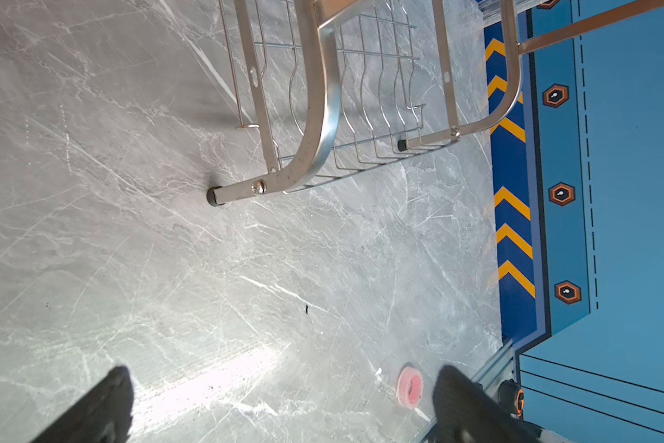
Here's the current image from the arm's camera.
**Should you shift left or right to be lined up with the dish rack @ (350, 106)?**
Right

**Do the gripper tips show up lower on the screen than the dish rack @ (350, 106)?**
Yes

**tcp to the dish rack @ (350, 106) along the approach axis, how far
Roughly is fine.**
34 centimetres

